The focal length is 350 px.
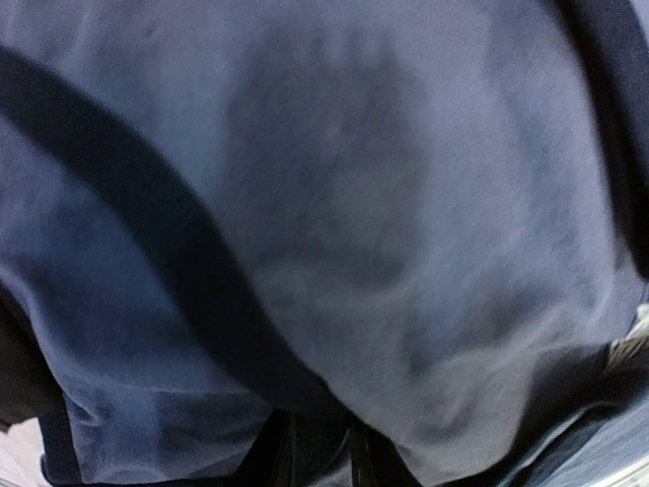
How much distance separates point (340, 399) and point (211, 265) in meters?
0.048

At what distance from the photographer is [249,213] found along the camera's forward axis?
0.073 metres

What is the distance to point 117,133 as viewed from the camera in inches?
2.64

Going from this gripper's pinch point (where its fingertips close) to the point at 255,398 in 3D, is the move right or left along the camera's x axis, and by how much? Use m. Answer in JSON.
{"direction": "left", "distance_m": 0.018}

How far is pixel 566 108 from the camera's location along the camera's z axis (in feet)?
0.200

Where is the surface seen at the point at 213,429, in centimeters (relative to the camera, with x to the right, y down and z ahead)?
(-3.1, 5.5, 8.6)

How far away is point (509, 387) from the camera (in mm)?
88

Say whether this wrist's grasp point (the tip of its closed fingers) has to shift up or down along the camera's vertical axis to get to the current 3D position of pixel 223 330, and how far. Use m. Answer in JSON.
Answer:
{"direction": "up", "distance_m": 0.030}

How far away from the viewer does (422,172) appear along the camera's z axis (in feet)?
0.224

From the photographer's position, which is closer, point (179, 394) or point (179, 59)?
point (179, 59)

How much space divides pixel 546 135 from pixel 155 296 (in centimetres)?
10.0

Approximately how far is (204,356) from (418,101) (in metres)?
0.078

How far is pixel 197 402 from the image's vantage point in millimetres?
84

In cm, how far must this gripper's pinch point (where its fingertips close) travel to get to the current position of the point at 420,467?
4.1

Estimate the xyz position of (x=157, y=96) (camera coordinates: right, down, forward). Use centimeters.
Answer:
(-3.5, -3.0, 6.4)

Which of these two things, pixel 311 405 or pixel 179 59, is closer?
pixel 179 59

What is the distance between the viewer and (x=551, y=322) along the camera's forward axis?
7.7 cm

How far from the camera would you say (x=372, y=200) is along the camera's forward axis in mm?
70

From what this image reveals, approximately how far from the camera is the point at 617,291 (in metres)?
0.075

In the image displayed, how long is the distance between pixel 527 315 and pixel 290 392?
0.065 meters

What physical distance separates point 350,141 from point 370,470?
6.8 cm

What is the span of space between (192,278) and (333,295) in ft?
0.110

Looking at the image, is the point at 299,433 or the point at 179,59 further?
the point at 299,433

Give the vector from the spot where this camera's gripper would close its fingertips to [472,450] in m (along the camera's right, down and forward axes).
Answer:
(0.050, 0.019, 0.002)

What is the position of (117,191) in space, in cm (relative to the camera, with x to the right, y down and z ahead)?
(-4.9, -1.1, 7.2)
